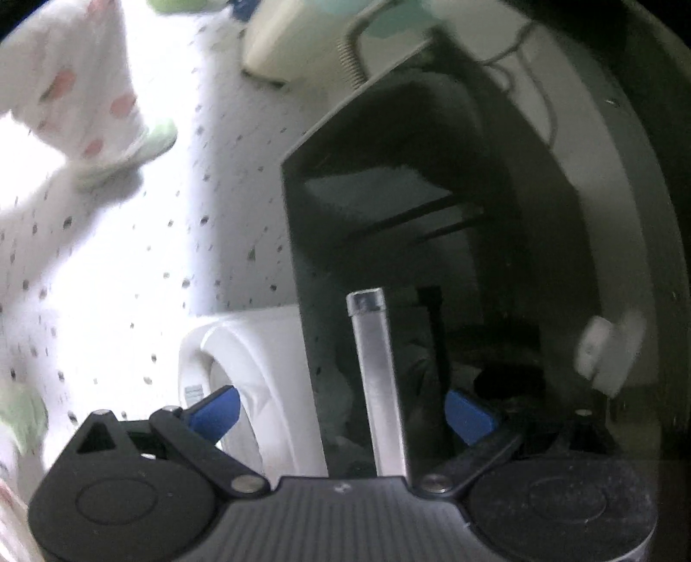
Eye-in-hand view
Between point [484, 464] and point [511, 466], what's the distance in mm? 7
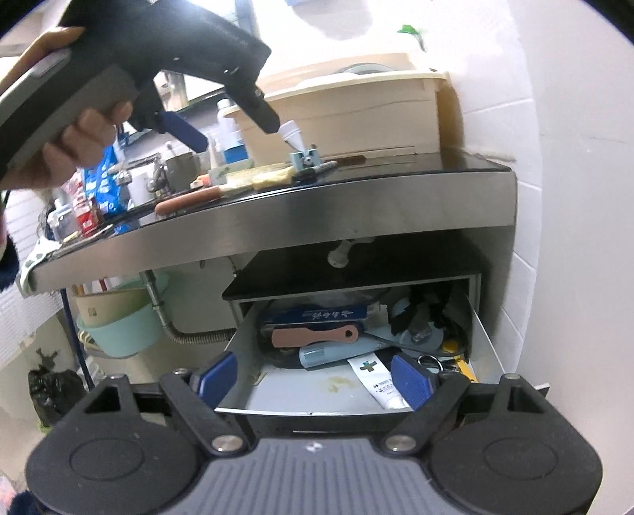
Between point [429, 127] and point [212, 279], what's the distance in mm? 838
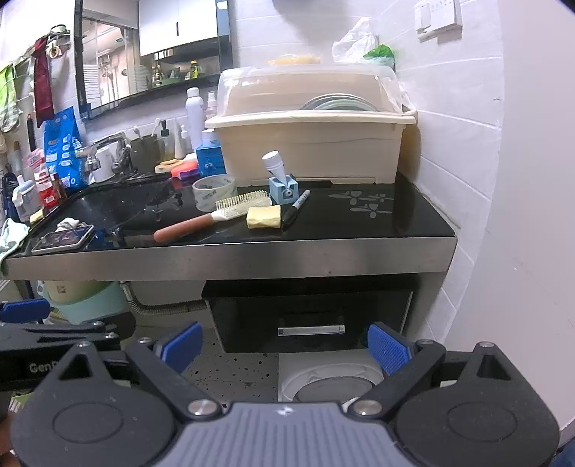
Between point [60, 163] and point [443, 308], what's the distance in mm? 1369
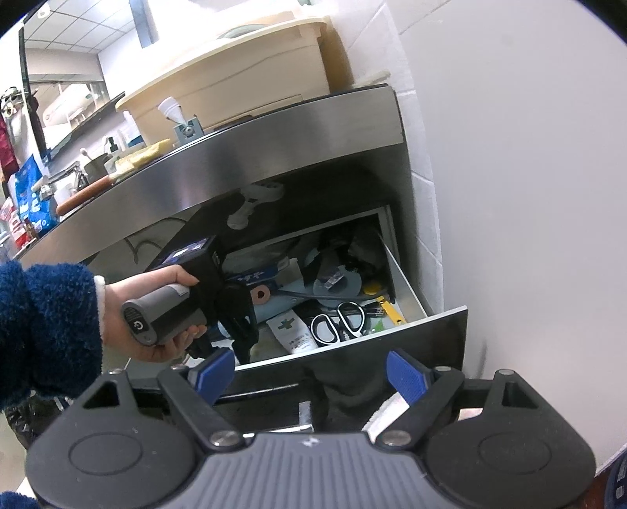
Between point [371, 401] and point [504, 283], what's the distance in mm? 173
